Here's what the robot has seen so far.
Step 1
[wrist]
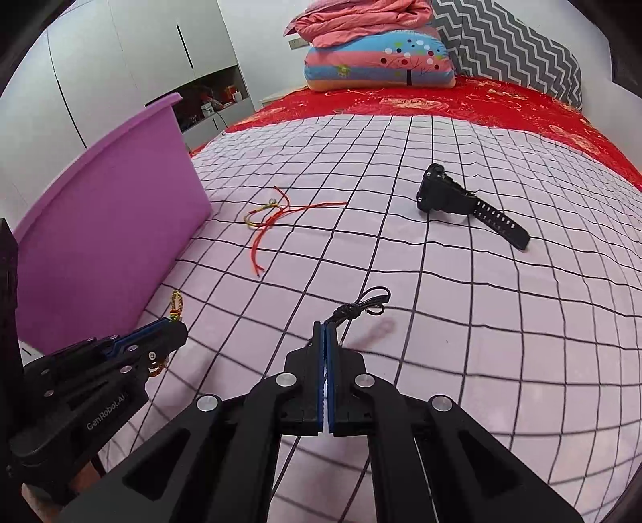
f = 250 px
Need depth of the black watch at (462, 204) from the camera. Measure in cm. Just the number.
22.0

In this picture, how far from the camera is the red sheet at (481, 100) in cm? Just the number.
58.3

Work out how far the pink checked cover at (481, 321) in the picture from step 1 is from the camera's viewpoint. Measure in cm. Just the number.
15.8

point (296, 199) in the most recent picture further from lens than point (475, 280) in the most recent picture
yes

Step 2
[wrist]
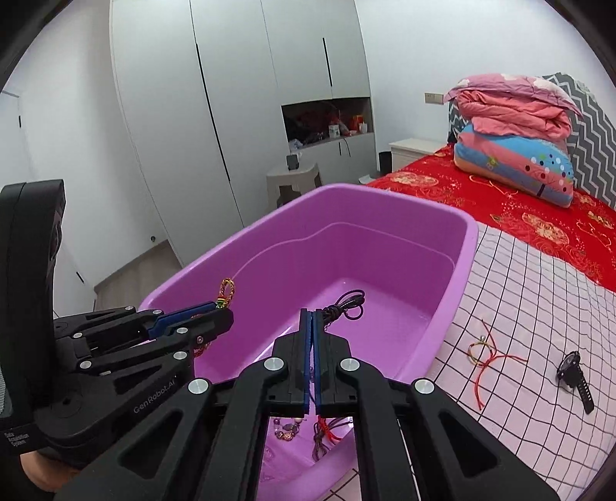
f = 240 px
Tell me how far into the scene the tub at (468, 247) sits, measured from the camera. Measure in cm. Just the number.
19.9

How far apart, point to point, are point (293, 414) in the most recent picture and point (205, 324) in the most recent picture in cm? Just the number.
9.5

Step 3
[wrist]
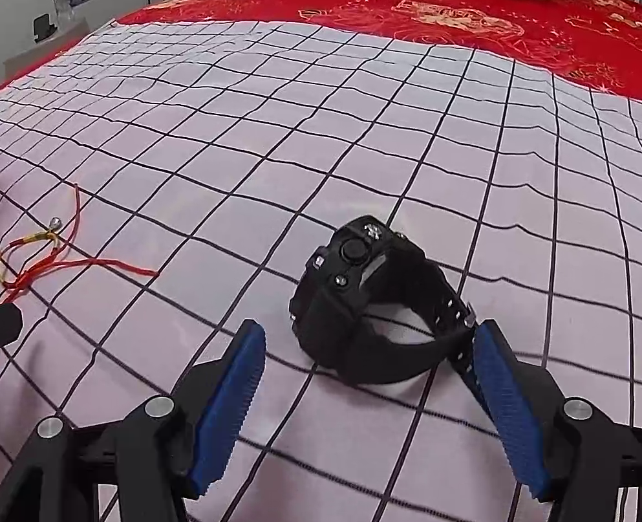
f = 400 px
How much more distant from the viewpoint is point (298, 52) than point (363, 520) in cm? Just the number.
26.6

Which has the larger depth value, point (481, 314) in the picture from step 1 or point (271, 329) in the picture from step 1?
point (271, 329) in the picture from step 1

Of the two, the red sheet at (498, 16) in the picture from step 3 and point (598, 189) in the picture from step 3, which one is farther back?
red sheet at (498, 16) in the picture from step 3

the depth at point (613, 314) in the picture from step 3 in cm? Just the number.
15.8

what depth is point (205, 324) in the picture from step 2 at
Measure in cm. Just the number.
13.9

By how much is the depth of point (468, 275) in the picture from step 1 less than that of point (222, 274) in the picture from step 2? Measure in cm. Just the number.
9.6

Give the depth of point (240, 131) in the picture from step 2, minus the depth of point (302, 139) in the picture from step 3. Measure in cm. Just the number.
104.6

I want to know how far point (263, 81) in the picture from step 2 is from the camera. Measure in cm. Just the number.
121.9

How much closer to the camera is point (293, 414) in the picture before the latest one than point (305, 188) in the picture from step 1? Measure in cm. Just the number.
25.4

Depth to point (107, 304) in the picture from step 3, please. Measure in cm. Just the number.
18.2

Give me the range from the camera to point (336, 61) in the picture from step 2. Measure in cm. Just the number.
143.0

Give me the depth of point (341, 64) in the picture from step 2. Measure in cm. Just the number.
146.8

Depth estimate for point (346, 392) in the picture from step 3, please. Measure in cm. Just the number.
15.2

